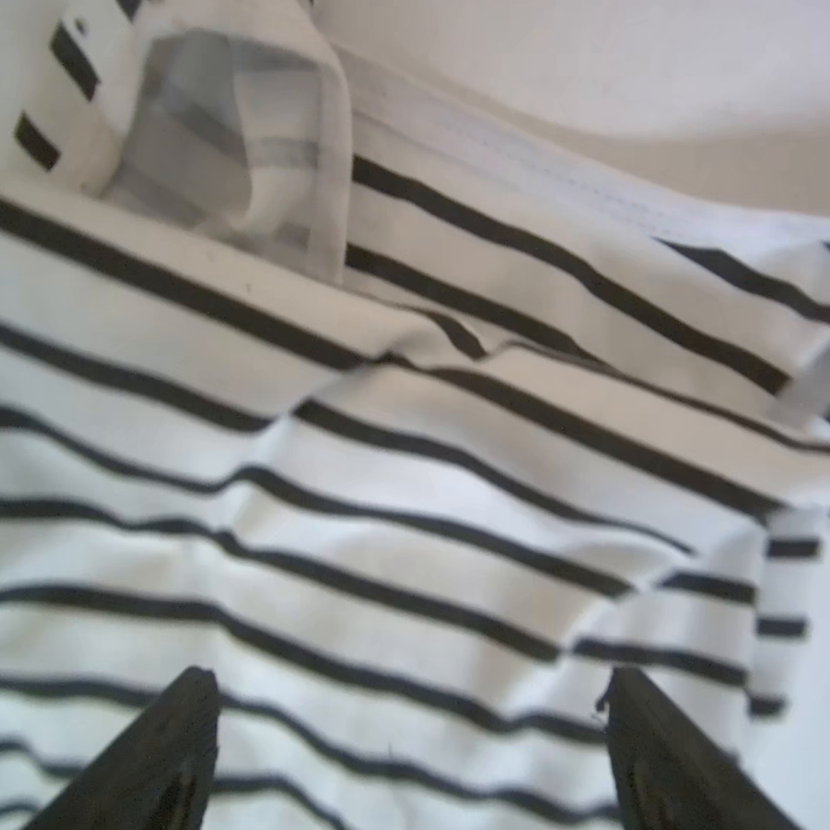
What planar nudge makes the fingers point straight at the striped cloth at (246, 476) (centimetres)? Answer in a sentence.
The alignment correction needed for the striped cloth at (246, 476) in the gripper's own frame is 3.4 cm to the left and 3.2 cm up.

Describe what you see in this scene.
A white cloth with black stripes, possibly a garment, lies crumpled and folded on a pale surface. Two dark gripper fingers reach in from the bottom corners of the view. The picture is somewhat blurry.

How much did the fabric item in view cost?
The photo doesn't show its price, so I can't tell.

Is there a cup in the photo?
No, there isn't.

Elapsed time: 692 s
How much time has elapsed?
692 seconds.

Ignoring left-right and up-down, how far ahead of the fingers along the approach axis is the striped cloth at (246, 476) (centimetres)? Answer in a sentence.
Projected onto the approach axis, the distance from the fingertips to the striped cloth at (246, 476) comes to 2.5 cm.

